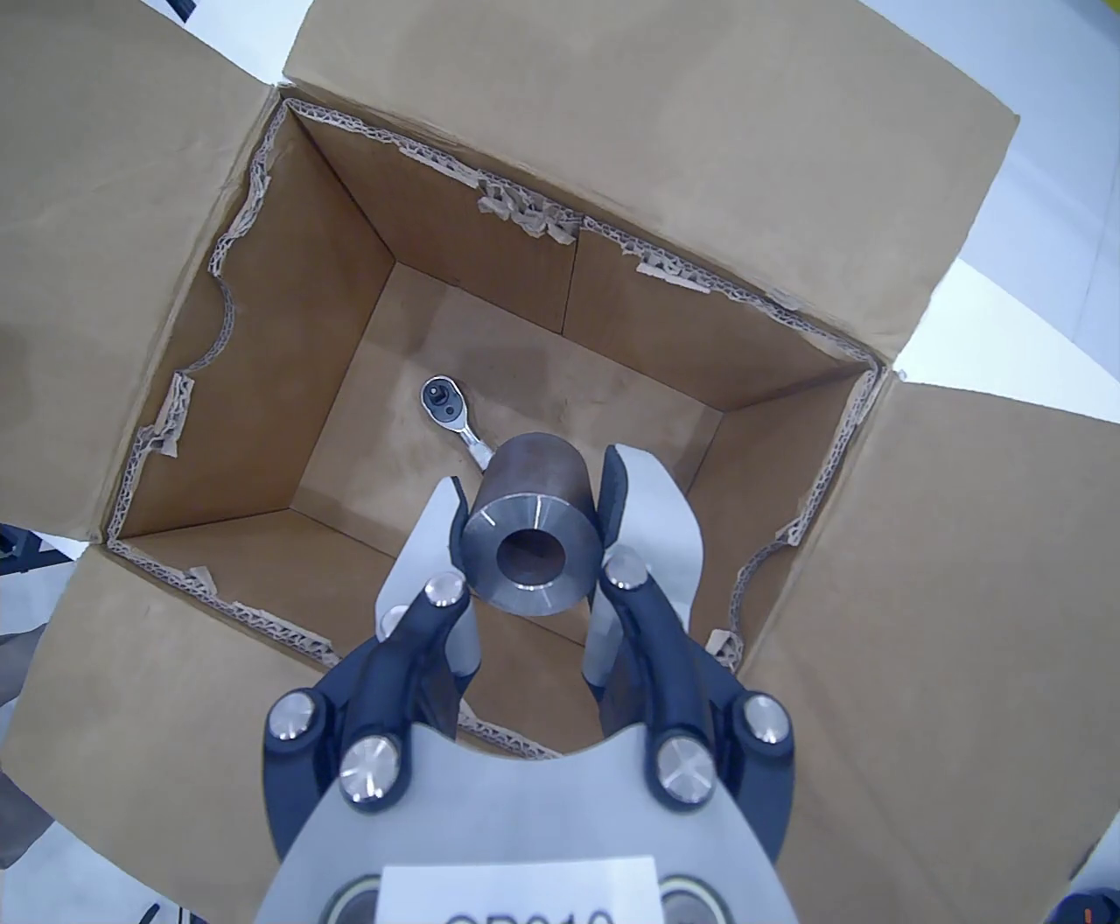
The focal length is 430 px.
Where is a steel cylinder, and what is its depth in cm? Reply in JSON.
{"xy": [530, 547], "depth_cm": 11.3}
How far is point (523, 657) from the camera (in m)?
0.276
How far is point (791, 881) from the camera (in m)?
0.145
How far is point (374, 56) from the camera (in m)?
0.173
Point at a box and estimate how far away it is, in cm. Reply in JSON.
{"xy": [678, 232], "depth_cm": 17.7}
